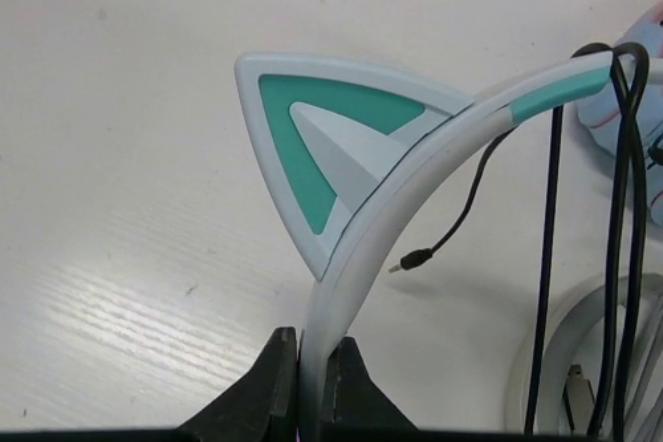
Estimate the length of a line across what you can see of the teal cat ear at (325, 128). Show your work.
Actual size ≈ 4.0 cm
Edges: (243, 56), (383, 178)
Size in the image = √((383 - 243)² + (178 - 56)²) = 186 px
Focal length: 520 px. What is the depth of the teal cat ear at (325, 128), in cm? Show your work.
Distance from the camera = focal length × actual size / size in the image = 520 × 4.0 / 186 = 11.2 cm
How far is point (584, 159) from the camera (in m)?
0.365
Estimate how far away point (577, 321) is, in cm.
30.1
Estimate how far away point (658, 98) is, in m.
0.301
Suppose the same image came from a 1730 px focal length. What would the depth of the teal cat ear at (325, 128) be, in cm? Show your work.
Distance from the camera = focal length × actual size / size in the image = 1730 × 4.0 / 186 = 37.2 cm
